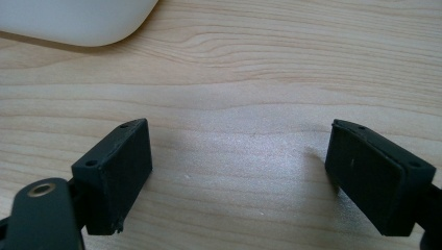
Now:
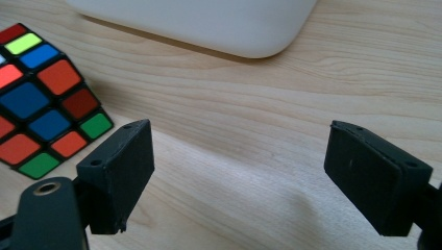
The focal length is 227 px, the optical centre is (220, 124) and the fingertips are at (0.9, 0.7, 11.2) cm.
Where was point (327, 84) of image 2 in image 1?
[193, 72]
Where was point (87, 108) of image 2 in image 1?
out of view
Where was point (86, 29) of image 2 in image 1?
out of view
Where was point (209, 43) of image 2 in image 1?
[34, 31]
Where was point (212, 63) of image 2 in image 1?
[44, 57]
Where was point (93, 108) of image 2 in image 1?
out of view
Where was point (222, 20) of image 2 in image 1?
out of view
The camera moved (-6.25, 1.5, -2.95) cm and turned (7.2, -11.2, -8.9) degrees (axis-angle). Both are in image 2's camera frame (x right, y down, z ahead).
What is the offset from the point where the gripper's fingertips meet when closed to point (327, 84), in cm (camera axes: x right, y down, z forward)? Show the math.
In image 1: (193, 72)
Lens distortion: small
Without the rotation = (193, 72) rotated by (-7.2, 11.2, 8.9) degrees = (244, 101)
Disparity in x = 244 - 327 = -83 px
Pixels from centre = 244 - 220 = 24 px
Depth = (focal length * move right - pixels from centre * move ahead) / disparity = (227 * (-6.25) - 24 * (-2.95)) / (-83) = (-1418.75 - (-70.8)) / (-83) = -1347.95 / (-83) = 16.2 cm
Right of the camera = (x - centre x) * depth / focal length = (327 - 220) * 16.2 / 227 = 7.6 cm
Down from the camera = (y - centre y) * depth / focal length = (84 - 124) * 16.2 / 227 = -2.9 cm
Offset = (right, down, depth) - fingertips = (7.6, -2.9, 16.2) - (0.9, 0.7, 11.2) = (6.7, -3.6, 5.0) cm
Is that point where the fingertips would close? no
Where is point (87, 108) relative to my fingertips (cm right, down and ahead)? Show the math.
In image 1: out of view, so can't triangulate
Depth by eye ≈ 13.1 cm
Right of the camera = (x - centre x) * depth / focal length = (87 - 220) * 13.1 / 227 = -7.7 cm
Down from the camera = (y - centre y) * depth / focal length = (108 - 124) * 13.1 / 227 = -0.9 cm
Offset = (right, down, depth) - fingertips = (-7.7, -0.9, 13.1) - (0.9, 0.7, 11.2) = (-8.6, -1.6, 1.9) cm
Is that point where the fingertips would close? no
